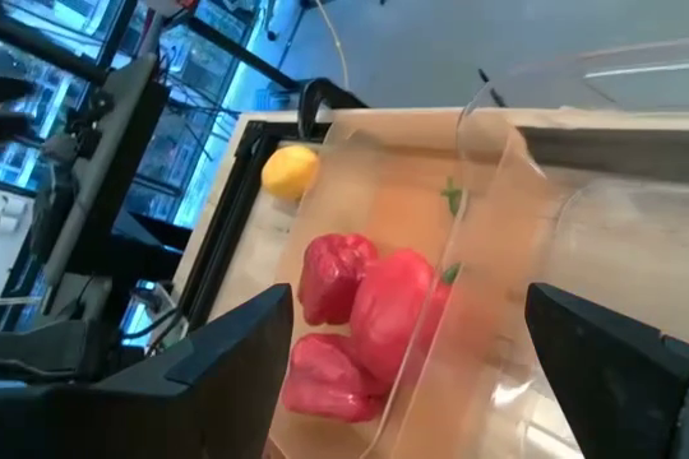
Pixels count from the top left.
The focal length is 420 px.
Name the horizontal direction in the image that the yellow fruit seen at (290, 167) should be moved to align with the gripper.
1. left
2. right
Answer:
2. right
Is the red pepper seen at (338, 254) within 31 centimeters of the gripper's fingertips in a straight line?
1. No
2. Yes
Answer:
2. Yes
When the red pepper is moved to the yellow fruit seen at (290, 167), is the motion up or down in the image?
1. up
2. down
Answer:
1. up
